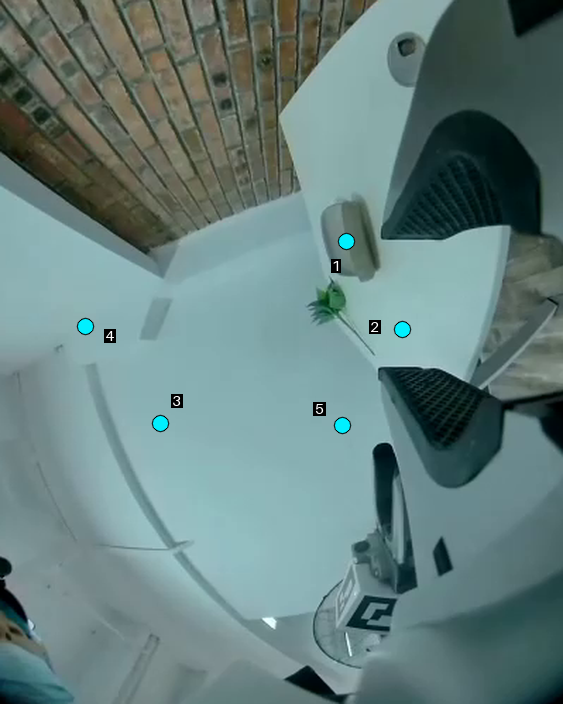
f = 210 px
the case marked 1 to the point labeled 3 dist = 1178 millimeters.
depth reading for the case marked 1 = 357 millimeters.
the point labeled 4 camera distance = 804 millimeters.
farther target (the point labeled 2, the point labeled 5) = The point labeled 5.
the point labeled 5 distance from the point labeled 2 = 703 millimeters.
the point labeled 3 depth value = 1033 millimeters.
